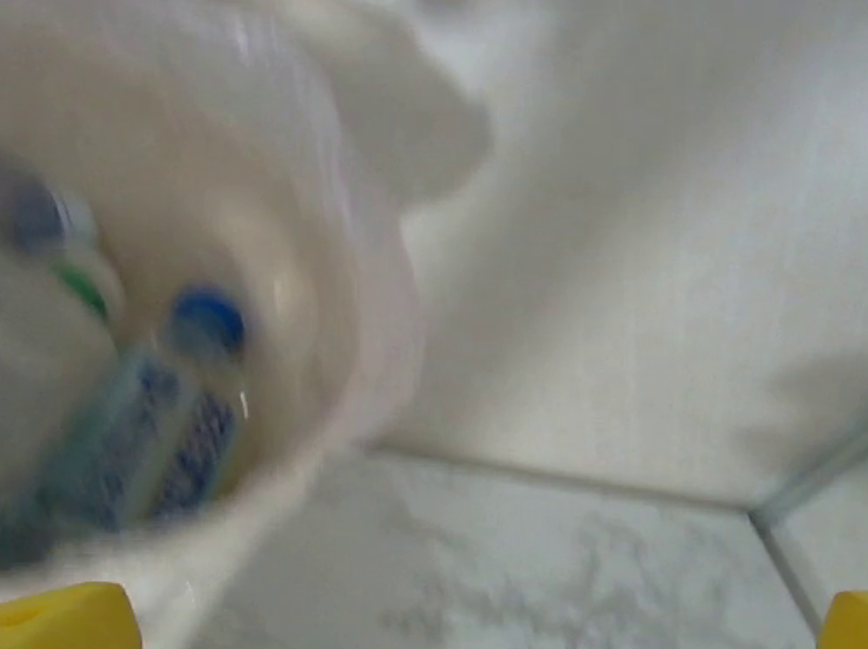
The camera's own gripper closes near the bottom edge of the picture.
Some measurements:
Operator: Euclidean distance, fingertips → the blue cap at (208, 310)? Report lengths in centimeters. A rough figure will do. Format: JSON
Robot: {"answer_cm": 25}
